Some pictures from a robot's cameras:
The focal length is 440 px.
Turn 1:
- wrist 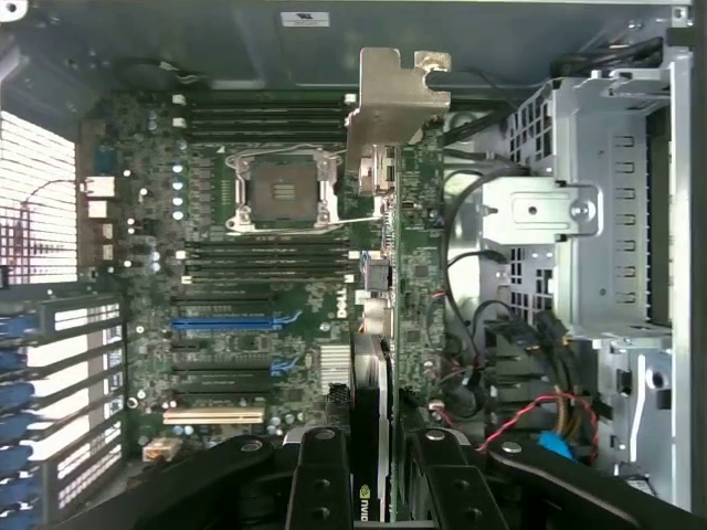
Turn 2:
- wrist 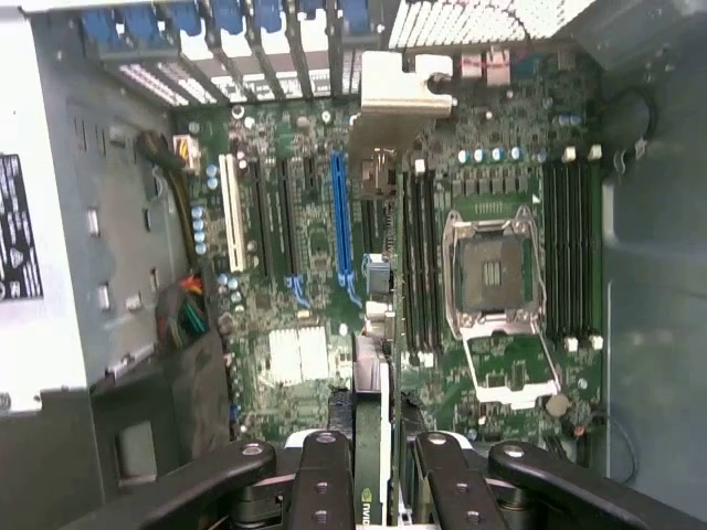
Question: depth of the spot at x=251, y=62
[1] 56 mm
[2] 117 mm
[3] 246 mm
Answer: [3]

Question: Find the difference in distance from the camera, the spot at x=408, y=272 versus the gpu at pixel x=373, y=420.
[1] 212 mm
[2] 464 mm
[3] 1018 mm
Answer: [1]

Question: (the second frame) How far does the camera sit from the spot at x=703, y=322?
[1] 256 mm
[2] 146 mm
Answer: [1]

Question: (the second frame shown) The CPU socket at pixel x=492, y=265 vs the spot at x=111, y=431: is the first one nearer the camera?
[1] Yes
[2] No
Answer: [2]

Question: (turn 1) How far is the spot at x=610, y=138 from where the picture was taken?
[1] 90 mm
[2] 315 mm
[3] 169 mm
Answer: [2]

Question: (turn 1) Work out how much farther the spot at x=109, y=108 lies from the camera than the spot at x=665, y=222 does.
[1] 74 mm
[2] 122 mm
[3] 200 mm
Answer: [1]

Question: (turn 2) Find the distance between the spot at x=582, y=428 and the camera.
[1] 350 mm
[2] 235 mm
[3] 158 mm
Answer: [1]

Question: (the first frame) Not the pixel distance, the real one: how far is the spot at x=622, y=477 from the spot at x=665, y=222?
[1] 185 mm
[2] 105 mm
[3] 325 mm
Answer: [1]

